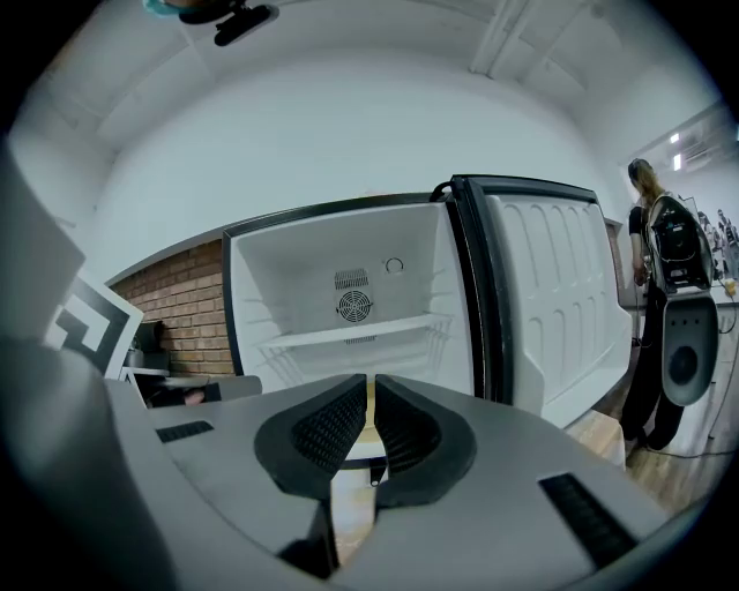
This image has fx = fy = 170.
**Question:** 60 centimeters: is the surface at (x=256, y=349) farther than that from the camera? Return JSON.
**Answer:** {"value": false}

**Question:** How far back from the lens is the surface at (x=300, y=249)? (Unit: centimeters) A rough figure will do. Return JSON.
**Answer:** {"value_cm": 35}

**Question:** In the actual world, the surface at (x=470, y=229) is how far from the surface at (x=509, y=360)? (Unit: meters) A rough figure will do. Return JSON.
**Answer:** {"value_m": 0.20}

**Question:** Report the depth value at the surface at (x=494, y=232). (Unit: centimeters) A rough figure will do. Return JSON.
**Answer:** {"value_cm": 20}

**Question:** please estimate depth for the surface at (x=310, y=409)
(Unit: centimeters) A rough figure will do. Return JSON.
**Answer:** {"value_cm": 6}

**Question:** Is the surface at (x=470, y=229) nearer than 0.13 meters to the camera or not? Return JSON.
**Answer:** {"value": false}

